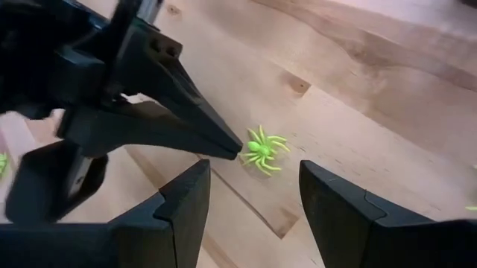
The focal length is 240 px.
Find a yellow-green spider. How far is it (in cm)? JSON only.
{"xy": [262, 152], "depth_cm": 15.8}
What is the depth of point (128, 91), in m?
0.124
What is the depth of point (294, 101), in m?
0.157
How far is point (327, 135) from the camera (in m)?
0.144
